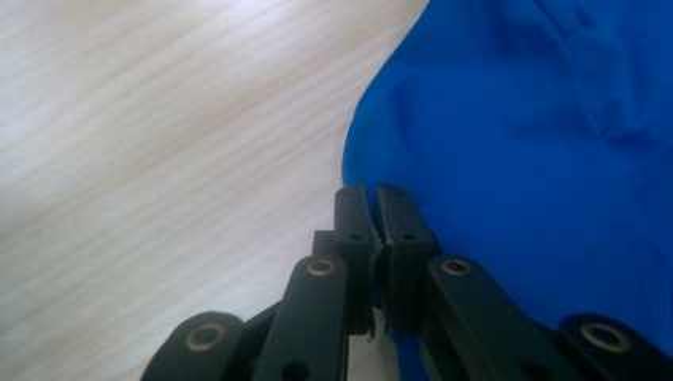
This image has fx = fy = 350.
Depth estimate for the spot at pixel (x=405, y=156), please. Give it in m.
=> Approx. 0.115 m
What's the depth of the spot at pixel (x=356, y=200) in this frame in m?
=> Approx. 0.093 m
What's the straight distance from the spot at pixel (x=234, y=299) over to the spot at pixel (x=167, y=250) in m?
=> Approx. 0.030 m
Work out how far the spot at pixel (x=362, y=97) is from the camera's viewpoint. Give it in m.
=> Approx. 0.130 m
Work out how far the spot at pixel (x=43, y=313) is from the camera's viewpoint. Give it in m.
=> Approx. 0.113 m
